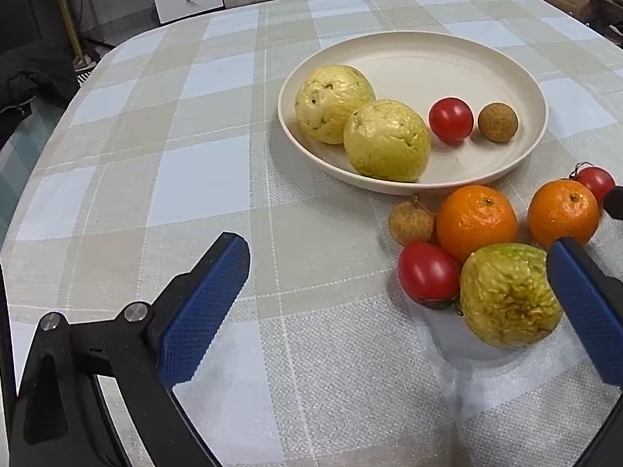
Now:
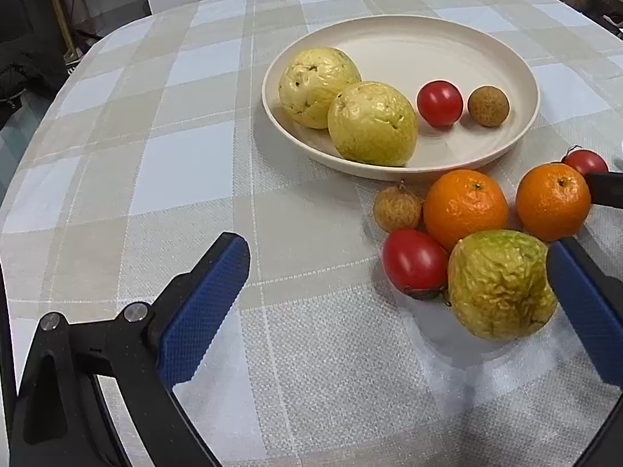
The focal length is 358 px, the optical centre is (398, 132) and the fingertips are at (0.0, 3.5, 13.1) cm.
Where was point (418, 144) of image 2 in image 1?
[431, 160]
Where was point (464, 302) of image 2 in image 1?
[476, 311]
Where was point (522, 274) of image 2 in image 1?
[531, 285]
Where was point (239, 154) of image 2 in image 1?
[255, 167]
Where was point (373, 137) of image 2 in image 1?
[388, 154]
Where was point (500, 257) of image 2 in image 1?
[509, 269]
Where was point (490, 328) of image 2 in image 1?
[500, 336]
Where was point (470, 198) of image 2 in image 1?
[481, 213]
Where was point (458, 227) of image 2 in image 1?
[470, 240]
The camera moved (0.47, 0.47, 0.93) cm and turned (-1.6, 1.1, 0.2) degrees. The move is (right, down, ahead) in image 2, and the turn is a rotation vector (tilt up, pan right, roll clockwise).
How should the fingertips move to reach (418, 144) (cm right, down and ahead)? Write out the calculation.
In image 1: (431, 160)
Lens distortion: small
Without the rotation = (431, 160) rotated by (1.6, -1.1, -0.2) degrees = (424, 150)
Disparity in x = 424 - 418 = 6 px, too small to triangulate
Estimated depth ≈ 27.3 cm
Right of the camera = (x - centre x) * depth / focal length = (418 - 398) * 27.3 / 358 = 1.5 cm
Down from the camera = (y - centre y) * depth / focal length = (144 - 132) * 27.3 / 358 = 0.9 cm
From the fingertips = (right, down, depth) - fingertips = (1.5, 0.9, 27.3) - (0.0, 3.5, 13.1) = (1.5, -2.6, 14.2) cm
Between the fingers? no
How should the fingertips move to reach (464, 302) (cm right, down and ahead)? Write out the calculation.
In image 1: (476, 311)
Lens distortion: too large to triangulate
Estimated depth ≈ 14.8 cm
Right of the camera ≈ 3.0 cm
Down from the camera ≈ 7.8 cm
From the fingertips = (right, down, depth) - fingertips = (3.0, 7.8, 14.8) - (0.0, 3.5, 13.1) = (3.0, 4.3, 1.7) cm
Between the fingers? no
